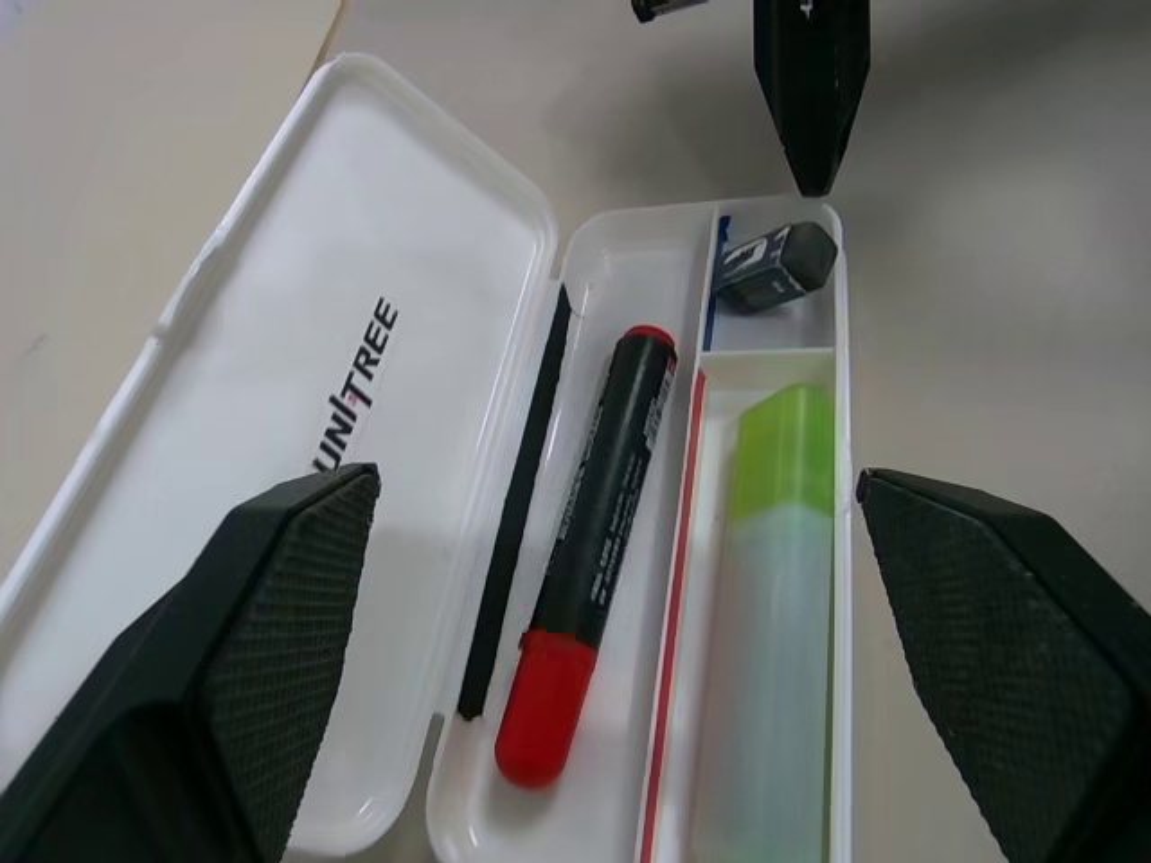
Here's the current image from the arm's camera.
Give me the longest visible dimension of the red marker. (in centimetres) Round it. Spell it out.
eleven centimetres
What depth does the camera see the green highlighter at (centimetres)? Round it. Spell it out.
fourteen centimetres
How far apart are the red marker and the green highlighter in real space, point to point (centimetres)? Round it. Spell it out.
four centimetres
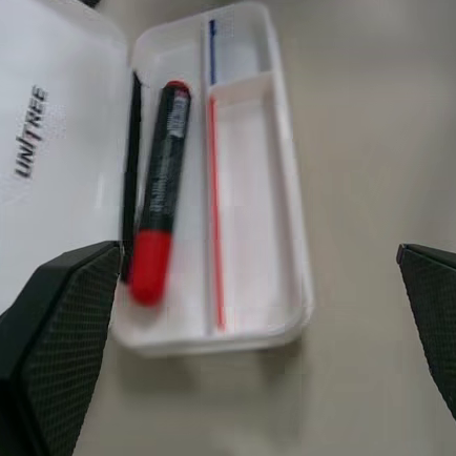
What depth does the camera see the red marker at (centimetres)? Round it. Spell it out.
seventeen centimetres
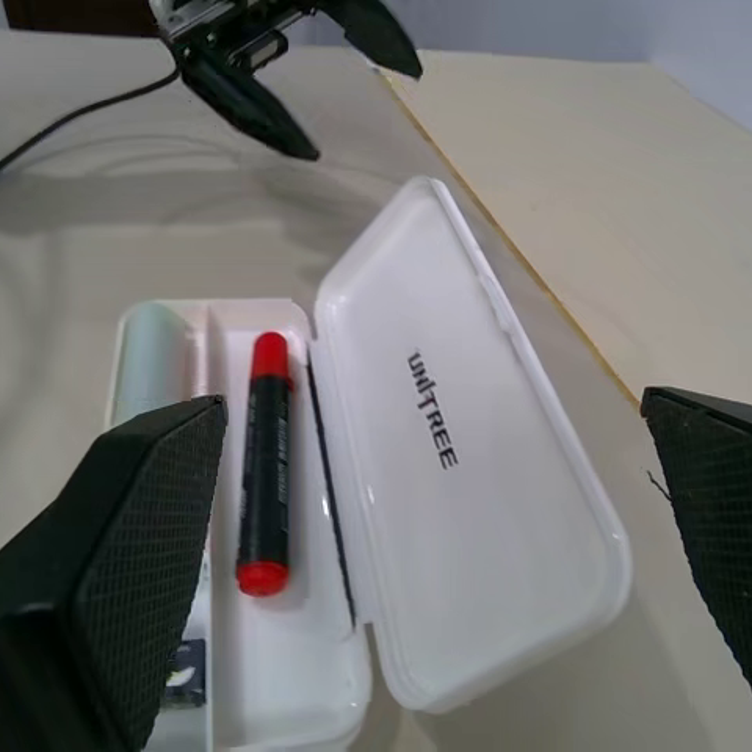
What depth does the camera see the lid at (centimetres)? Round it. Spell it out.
nineteen centimetres
